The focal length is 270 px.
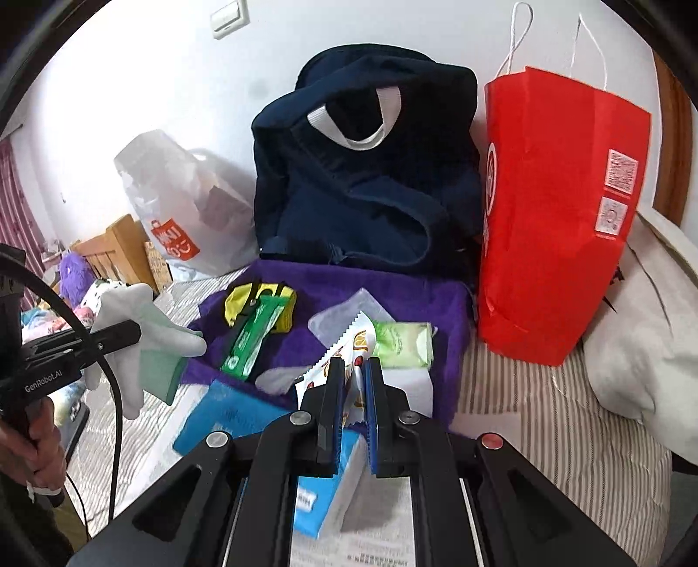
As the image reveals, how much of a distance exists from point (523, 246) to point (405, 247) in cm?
18.6

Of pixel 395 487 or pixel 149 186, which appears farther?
pixel 149 186

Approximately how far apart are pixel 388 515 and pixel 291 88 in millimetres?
593

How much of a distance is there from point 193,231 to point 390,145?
345mm

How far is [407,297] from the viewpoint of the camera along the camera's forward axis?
334mm

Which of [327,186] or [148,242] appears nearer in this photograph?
[327,186]

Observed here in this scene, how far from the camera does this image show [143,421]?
252 mm

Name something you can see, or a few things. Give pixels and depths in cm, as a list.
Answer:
- red paper bag [558, 210]: 14.6 cm
- thin fruit-print sachet [349, 349]: 13.5 cm

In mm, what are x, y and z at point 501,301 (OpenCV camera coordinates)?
(136, 4, 222)

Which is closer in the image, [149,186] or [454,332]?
[454,332]

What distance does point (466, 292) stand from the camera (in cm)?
29.8

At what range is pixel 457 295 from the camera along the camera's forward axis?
300mm

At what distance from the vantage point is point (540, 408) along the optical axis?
205 mm

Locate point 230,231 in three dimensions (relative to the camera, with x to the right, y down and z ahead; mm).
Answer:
(-225, -119, 444)

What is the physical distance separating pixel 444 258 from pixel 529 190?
15.5cm

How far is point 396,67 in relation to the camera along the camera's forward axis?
0.204 meters

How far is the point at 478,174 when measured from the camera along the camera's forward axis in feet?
0.997

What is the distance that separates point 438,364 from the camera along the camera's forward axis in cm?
25.6
